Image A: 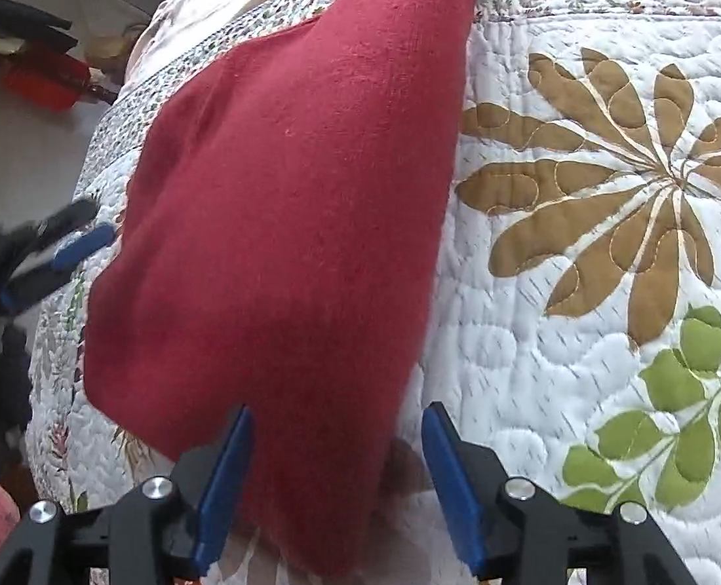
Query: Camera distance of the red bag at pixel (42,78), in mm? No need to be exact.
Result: approx. 1255 millimeters
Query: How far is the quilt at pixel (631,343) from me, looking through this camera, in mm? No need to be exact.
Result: approx. 127 millimeters
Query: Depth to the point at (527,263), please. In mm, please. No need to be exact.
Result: approx. 159 millimeters
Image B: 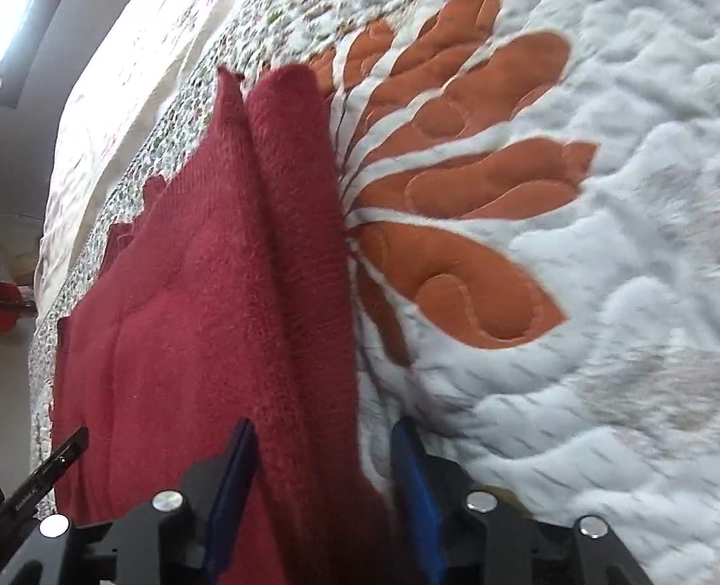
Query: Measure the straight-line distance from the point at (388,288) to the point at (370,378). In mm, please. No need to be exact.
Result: approx. 28 millimeters
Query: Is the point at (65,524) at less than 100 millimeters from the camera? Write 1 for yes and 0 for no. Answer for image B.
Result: 1
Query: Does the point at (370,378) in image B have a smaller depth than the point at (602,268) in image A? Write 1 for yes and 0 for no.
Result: 1
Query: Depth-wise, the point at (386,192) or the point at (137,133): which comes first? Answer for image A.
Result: the point at (386,192)
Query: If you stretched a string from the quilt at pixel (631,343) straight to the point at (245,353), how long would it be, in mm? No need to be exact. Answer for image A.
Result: approx. 153 millimeters
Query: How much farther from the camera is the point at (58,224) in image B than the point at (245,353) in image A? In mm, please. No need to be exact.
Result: 541 millimeters
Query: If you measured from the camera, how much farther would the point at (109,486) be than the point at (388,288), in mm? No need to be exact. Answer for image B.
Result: approx. 115 millimeters
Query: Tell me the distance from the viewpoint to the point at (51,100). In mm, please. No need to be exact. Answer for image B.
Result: approx. 1362 millimeters
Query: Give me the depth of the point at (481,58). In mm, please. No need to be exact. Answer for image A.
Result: approx. 198 millimeters
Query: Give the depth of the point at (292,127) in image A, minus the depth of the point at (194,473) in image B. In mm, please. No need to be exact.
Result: 84 millimeters
